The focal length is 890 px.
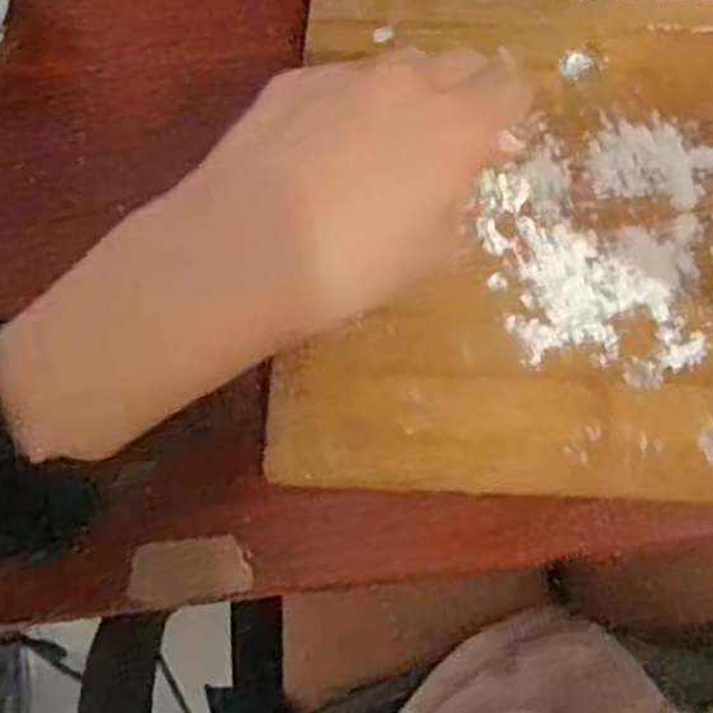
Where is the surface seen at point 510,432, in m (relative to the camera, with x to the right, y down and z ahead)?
(0.058, 0.027, 0.339)

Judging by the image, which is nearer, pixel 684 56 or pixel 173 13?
pixel 684 56

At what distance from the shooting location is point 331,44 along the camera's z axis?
0.368 m

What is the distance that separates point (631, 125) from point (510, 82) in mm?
87

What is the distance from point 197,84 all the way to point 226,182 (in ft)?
0.790

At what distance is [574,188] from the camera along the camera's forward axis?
1.129ft

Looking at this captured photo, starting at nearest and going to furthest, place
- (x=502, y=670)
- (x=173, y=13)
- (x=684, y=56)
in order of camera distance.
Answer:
(x=684, y=56), (x=173, y=13), (x=502, y=670)

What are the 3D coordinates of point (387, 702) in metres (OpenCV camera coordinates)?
(0.022, 0.194, 0.564)

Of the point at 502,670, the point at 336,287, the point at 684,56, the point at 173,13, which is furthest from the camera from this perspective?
the point at 502,670

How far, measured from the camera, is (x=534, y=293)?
1.120 feet

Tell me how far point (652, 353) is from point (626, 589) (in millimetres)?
271

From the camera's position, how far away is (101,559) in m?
0.359

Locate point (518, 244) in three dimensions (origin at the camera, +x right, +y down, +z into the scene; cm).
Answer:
(6.4, -4.4, 34.5)

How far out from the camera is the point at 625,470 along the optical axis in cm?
33.3

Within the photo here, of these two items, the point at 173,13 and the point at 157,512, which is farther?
the point at 173,13

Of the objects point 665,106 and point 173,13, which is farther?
point 173,13

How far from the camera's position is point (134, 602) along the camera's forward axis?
0.360 meters

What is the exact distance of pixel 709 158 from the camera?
0.337 m

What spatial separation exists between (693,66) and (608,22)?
4.1cm

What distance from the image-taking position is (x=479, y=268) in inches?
13.63

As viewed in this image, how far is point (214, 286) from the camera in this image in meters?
0.239

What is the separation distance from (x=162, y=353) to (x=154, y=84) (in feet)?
0.878

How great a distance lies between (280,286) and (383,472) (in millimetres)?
127
